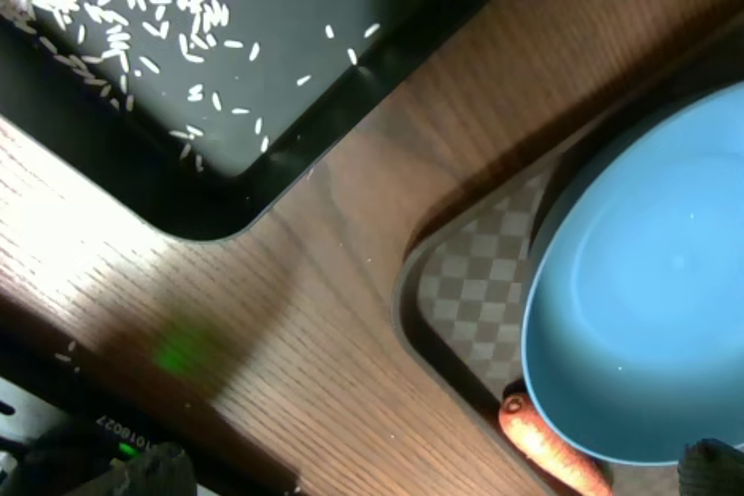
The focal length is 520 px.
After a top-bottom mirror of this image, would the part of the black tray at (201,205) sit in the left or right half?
left
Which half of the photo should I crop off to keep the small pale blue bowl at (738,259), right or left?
left
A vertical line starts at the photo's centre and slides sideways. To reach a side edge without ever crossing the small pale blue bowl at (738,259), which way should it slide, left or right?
left
